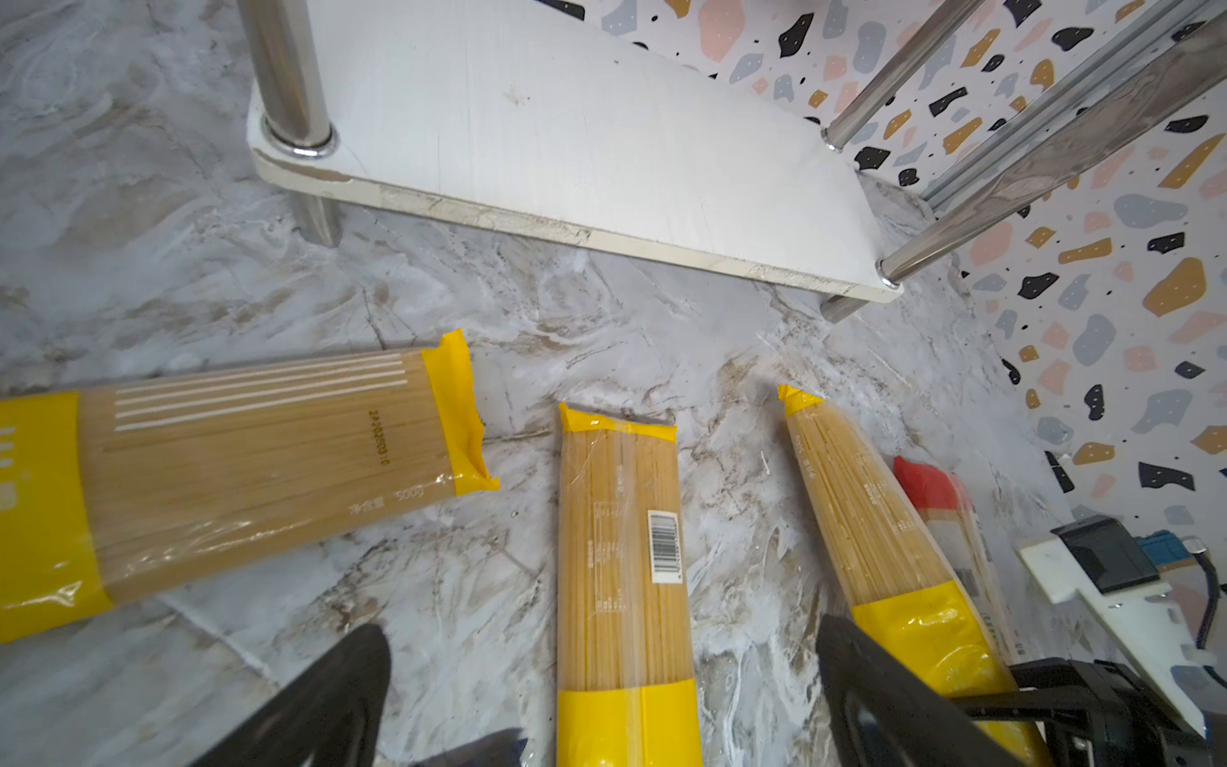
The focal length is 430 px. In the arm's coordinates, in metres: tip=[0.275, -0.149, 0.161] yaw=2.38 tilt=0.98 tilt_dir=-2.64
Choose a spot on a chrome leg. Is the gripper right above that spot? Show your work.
Chrome leg: pixel (1109, 118)
Going straight down, the gripper lands at: (476, 640)
Error right in the image ≈ 0.326 m
Error up in the image ≈ 0.279 m
Image right, in the arm's axes = (cos(yaw), sin(yaw)) = (cos(2.38), sin(2.38)) = (-0.724, 0.690)
Image up, in the arm's axes = (-sin(yaw), cos(yaw)) = (-0.690, -0.724)
Move = error right × image right + error up × image up = 0.326 × (-0.724, 0.690) + 0.279 × (-0.690, -0.724) = (-0.429, 0.023) m
Target = tip + move = (0.275, -0.149) + (-0.429, 0.023) = (-0.154, -0.126) m
Distance to move = √((-0.429)² + 0.023²) = 0.430 m
Lined up (within 0.02 m)? 0.430 ≥ 0.02, so no
